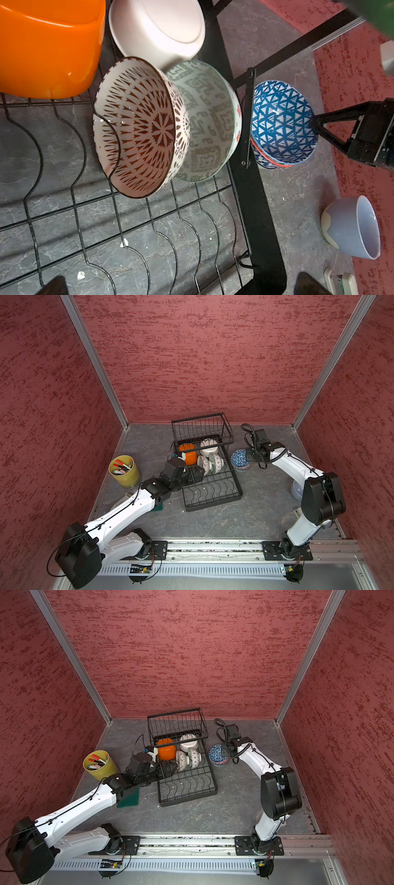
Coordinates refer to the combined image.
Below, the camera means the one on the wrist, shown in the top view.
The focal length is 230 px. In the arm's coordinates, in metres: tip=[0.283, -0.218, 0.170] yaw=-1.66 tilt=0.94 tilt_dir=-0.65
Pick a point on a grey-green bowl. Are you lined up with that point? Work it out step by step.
Grey-green bowl: at (209, 121)
Spot straight below the gripper: (86, 257)
Offset right in the image ~ 0.117 m
Offset up in the image ~ 0.138 m
Image right, in the arm's axes = (cos(yaw), sin(yaw)) = (cos(-1.66), sin(-1.66)) = (-0.089, -0.996)
Image up, in the arm's axes = (-sin(yaw), cos(yaw)) = (0.996, -0.089)
Move = offset right * image right + offset up * image up = 0.117 * (-0.089, -0.996) + 0.138 * (0.996, -0.089) = (0.127, -0.129) m
Target = tip + move = (0.283, -0.218) + (0.127, -0.129) = (0.410, -0.347) m
Distance to move = sqrt(0.127**2 + (-0.129)**2) = 0.181 m
Lined up (within 0.02 m)? 0.181 >= 0.02, so no
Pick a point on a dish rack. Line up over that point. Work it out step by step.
Dish rack: at (265, 222)
Spot straight below the gripper: (86, 257)
Offset right in the image ~ 0.210 m
Offset up in the image ~ 0.028 m
Image right, in the arm's axes = (cos(yaw), sin(yaw)) = (cos(-1.66), sin(-1.66)) = (-0.089, -0.996)
Image up, in the arm's axes = (-sin(yaw), cos(yaw)) = (0.996, -0.089)
Move = offset right * image right + offset up * image up = 0.210 * (-0.089, -0.996) + 0.028 * (0.996, -0.089) = (0.009, -0.212) m
Target = tip + move = (0.283, -0.218) + (0.009, -0.212) = (0.292, -0.430) m
Distance to move = sqrt(0.009**2 + (-0.212)**2) = 0.212 m
Lined up before moving (within 0.02 m)? 0.212 >= 0.02, so no
